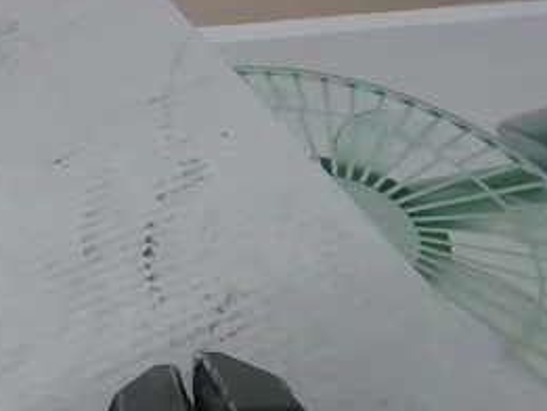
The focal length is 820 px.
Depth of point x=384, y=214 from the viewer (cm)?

16.6 cm

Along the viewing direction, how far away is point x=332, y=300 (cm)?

12.4 cm

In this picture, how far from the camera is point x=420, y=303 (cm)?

12.5 cm

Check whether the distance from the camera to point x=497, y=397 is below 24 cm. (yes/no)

Yes

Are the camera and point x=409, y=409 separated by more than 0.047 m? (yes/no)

Yes

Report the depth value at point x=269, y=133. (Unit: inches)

6.0 in

